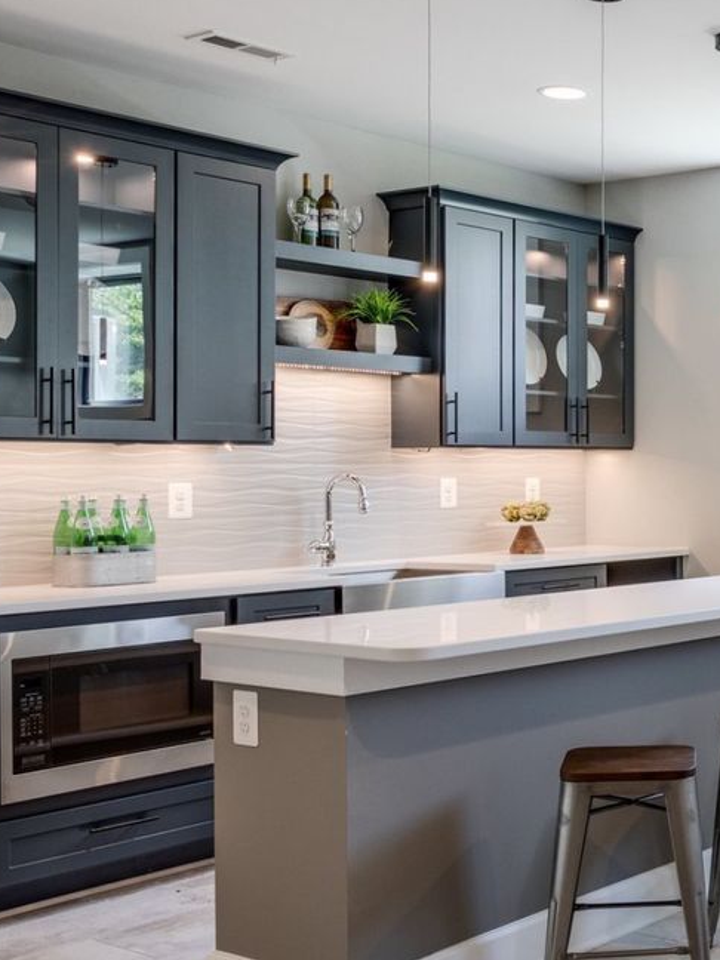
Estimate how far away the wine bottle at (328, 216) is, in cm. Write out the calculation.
Edges: (328, 173), (328, 248)
Real span ≈ 28.7 cm
Apparent span = 248 - 173 = 75 px
Focal length ≈ 1480 px
Distance from the camera = focal length · real span / apparent span = 1480 · 28.7 / 75 = 566.3 cm
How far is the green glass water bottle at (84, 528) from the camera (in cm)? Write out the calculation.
Edges: (87, 498), (84, 551)
Real span ≈ 16.8 cm
Apparent span = √((87 - 84)² + (551 - 498)²) = 53 px
Distance from the camera = focal length · real span / apparent span = 1480 · 16.8 / 53 = 469.1 cm
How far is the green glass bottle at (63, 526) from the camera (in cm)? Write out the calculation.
Edges: (66, 499), (61, 553)
Real span ≈ 17.0 cm
Apparent span = √((66 - 61)² + (553 - 499)²) = 54 px
Distance from the camera = focal length · real span / apparent span = 1480 · 17.0 / 54 = 465.9 cm
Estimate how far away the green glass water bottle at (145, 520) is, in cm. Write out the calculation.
Edges: (141, 496), (144, 552)
Real span ≈ 18.1 cm
Apparent span = √((144 - 141)² + (552 - 496)²) = 56 px
Distance from the camera = focal length · real span / apparent span = 1480 · 18.1 / 56 = 478.4 cm
